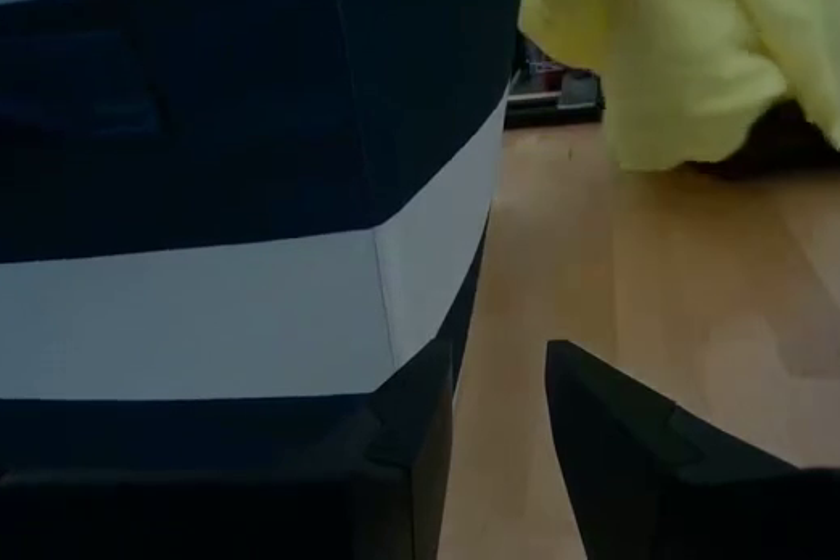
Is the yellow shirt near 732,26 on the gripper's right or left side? The yellow shirt near 732,26 lies to the gripper's right.
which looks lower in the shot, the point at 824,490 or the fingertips In the shot, the point at 824,490 appears lower than the fingertips.
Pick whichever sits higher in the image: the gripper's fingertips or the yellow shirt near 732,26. The yellow shirt near 732,26 is higher in the image.
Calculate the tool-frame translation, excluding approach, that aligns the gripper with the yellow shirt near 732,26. The sideways and vertical offset from the gripper's axis to the yellow shirt near 732,26 is 19.0 cm right and 9.8 cm up.
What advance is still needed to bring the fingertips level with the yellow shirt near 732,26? The approach depth from the fingertips to the yellow shirt near 732,26 is about 31.9 cm.
